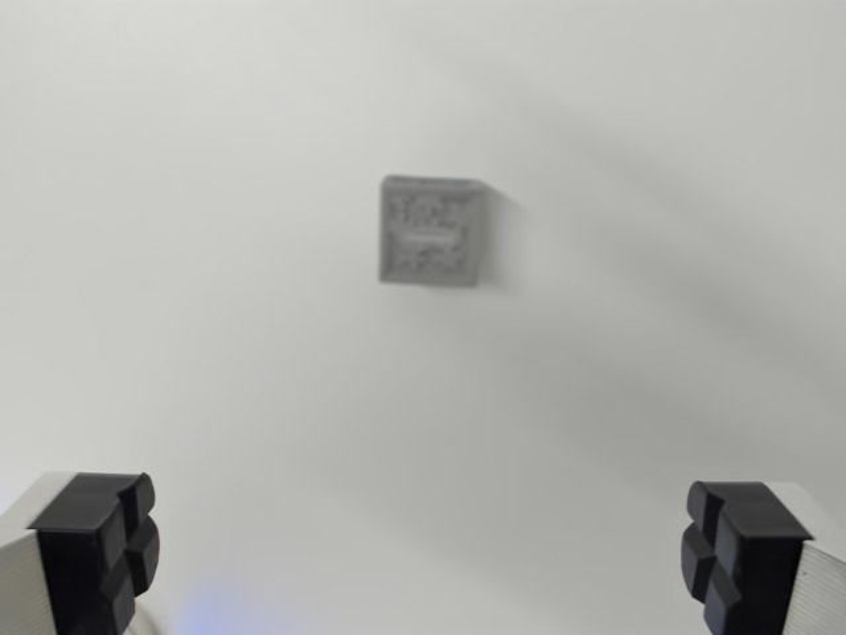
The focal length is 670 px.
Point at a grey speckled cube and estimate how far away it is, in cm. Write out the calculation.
Position in the image: (432, 218)
Edges: (429, 283), (434, 179)
Apparent size = sqrt((434 - 429)^2 + (283 - 179)^2) = 104 px
Physical size: about 5.6 cm
Distance from the camera = focal length * physical size / apparent size = 670 * 5.6 / 104 = 36.1 cm
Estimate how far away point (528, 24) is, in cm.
37.3
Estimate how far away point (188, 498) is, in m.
0.451
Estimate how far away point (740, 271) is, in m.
0.411
